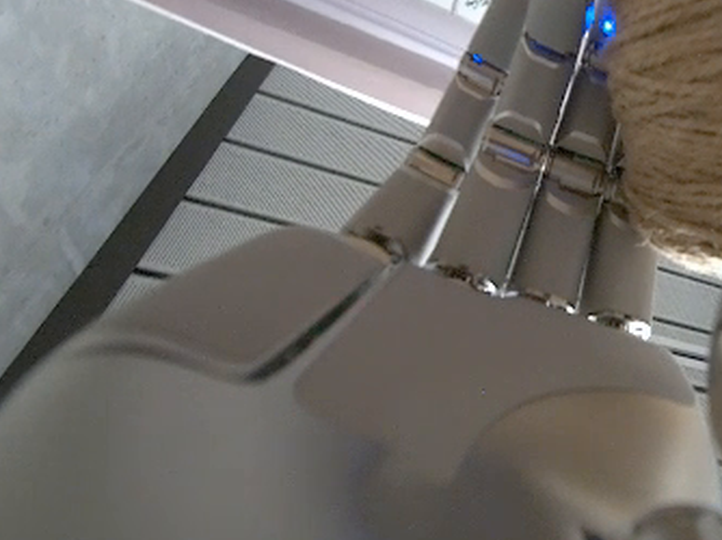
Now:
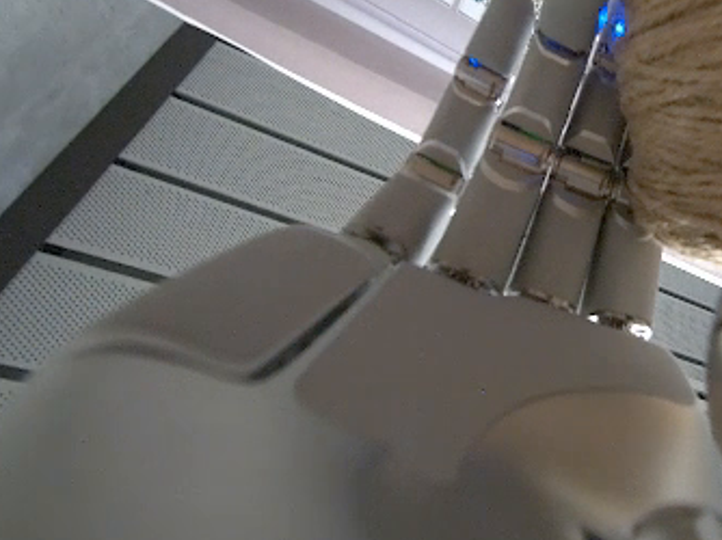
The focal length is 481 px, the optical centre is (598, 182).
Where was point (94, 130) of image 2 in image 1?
[164, 175]
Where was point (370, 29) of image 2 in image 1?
[391, 39]
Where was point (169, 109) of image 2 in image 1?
[222, 153]
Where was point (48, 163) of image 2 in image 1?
[133, 203]
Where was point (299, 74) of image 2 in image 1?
[339, 84]
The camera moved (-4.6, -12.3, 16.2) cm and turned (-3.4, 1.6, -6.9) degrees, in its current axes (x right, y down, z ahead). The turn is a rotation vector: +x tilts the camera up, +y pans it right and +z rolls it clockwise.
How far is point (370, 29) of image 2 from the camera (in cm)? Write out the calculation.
Match in image 1: (391, 39)
Lens distortion: small, but non-square pixels can throw off triangulation
Depth by eye: about 56.6 cm
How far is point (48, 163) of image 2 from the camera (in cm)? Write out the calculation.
Match in image 1: (133, 203)
Lens distortion: small
Corrected for the turn = (133, 203) rotated by (3.4, -1.6, 6.9) degrees = (108, 116)
Parallax in x = 108 - 48 = 60 px
Pixels from centre = 108 - 598 = -490 px
Depth = (focal length * move right - pixels from centre * move ahead) / parallax = (481 * (-4.6) - (-490) * 16.2) / 60 = (-2212.6 - (-7938)) / 60 = 5725.4 / 60 = 95.4 cm
